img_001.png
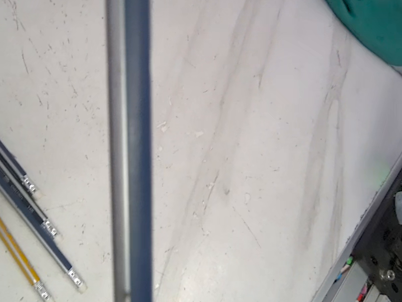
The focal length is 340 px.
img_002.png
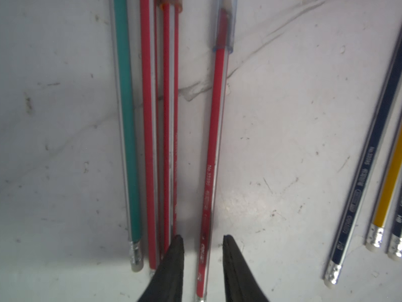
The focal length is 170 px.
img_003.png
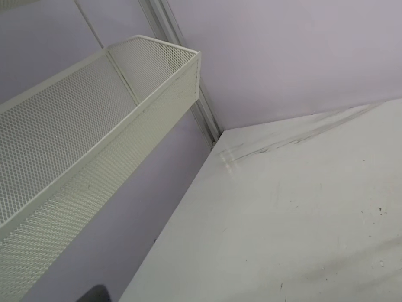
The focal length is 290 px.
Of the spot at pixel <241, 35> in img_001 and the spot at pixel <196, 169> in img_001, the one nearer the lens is the spot at pixel <196, 169> in img_001.
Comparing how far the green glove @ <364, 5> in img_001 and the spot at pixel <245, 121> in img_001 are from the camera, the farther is the green glove @ <364, 5> in img_001.
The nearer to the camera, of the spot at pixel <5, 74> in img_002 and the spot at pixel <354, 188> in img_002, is the spot at pixel <5, 74> in img_002.
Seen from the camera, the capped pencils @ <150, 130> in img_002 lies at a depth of 89 mm.
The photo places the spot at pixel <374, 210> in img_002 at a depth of 123 mm.
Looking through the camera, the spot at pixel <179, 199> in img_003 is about 538 mm away.
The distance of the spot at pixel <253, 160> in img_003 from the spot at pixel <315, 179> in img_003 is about 127 mm.
